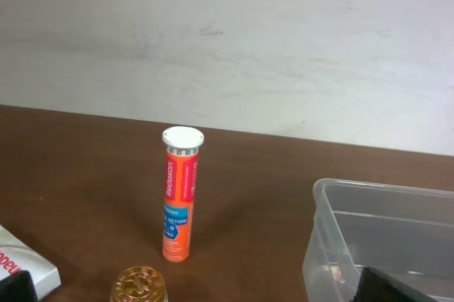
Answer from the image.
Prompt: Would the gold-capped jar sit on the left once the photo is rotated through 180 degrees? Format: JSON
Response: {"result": "no"}

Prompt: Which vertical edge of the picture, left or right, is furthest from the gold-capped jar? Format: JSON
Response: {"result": "right"}

